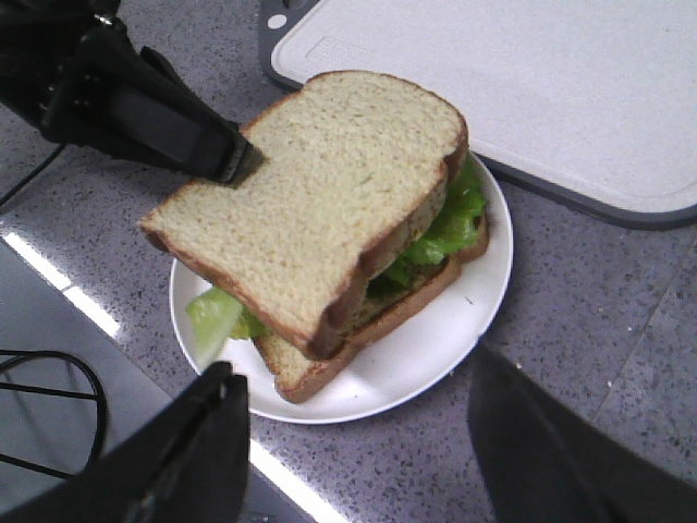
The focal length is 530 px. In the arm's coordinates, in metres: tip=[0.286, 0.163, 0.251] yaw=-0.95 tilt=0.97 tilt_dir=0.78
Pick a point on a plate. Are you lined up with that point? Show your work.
Plate: at (390, 371)
Going straight down, the gripper lands at: (434, 501)
Error right in the picture ~ -0.014 m
Error up in the picture ~ 0.057 m
Picture right, in the arm's axes = (cos(yaw), sin(yaw)) = (cos(-0.95), sin(-0.95)) = (0.582, -0.813)
Picture up, in the arm's axes = (-sin(yaw), cos(yaw)) = (0.813, 0.582)
Move = error right * picture right + error up * picture up = -0.014 * (0.582, -0.813) + 0.057 * (0.813, 0.582) = (0.038, 0.045) m
Target = tip + move = (0.286, 0.163) + (0.038, 0.045) = (0.324, 0.208) m
Length of the move = sqrt(0.038**2 + 0.045**2) = 0.059 m
Lined up (within 0.02 m)? 0.059 >= 0.02, so no
